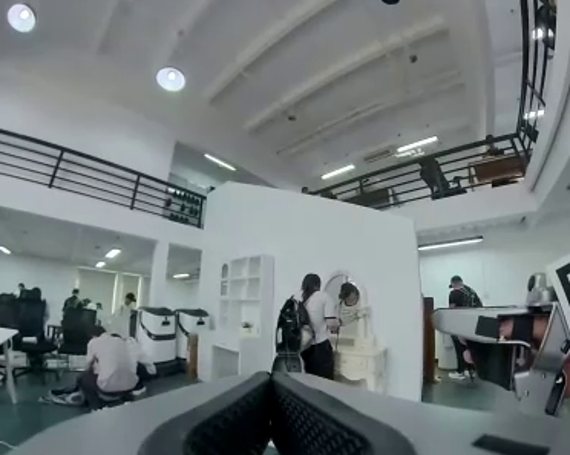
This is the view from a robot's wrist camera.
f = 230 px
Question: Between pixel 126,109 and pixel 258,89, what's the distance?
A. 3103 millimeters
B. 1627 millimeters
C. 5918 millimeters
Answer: A

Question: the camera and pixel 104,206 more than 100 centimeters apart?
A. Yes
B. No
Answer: A

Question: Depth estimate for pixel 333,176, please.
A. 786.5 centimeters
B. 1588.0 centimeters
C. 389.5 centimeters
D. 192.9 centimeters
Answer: A

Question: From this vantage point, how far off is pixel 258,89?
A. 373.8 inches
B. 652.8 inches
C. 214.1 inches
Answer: C

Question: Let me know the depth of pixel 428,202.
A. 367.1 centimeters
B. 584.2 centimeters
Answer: A

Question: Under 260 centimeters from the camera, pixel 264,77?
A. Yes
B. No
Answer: B

